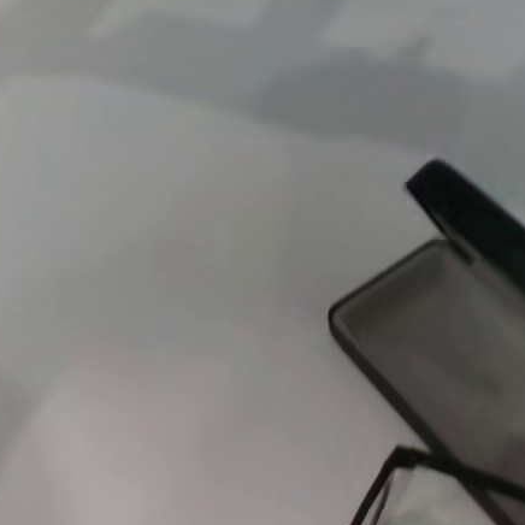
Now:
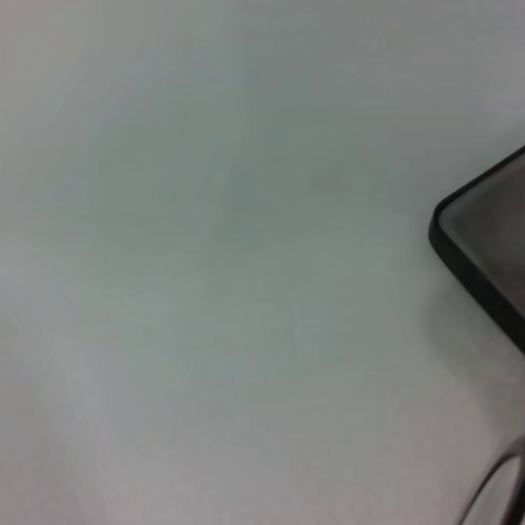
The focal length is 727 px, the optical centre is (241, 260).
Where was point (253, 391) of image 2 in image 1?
[200, 441]
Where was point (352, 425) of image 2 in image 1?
[270, 464]
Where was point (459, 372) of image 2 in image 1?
[349, 425]
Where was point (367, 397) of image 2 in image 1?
[282, 444]
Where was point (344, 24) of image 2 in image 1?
[276, 183]
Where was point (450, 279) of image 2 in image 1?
[345, 359]
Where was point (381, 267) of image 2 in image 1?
[296, 351]
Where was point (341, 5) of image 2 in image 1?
[274, 170]
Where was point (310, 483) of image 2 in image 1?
[238, 507]
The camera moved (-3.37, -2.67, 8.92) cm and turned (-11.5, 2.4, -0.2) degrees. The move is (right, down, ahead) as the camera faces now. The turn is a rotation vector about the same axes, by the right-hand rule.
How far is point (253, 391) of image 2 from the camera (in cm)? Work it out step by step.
Match in image 1: (200, 441)
Lens distortion: small
Corrected for the turn = (200, 441) rotated by (11.5, -2.4, 0.2) degrees = (171, 292)
Disparity in y = 292 - 391 = -99 px
Pixels from centre = 292 - 260 = 32 px
Depth = (focal length · move down - pixels from centre · move ahead) / disparity = (727 · (-2.67) - 32 · 8.92) / (-99) = (-1941.09 - 285.44) / (-99) = -2226.53 / (-99) = 22.5 cm
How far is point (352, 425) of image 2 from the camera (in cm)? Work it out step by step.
Match in image 1: (270, 464)
Lens distortion: small
Corrected for the turn = (270, 464) rotated by (11.5, -2.4, 0.2) degrees = (239, 313)
Disparity in x = 239 - 352 = -113 px
Pixels from centre = 239 - 241 = -2 px
Depth = (focal length · move right - pixels from centre · move ahead) / disparity = (727 · (-3.37) - (-2) · 8.92) / (-113) = (-2449.99 - (-17.84)) / (-113) = -2432.15 / (-113) = 21.5 cm
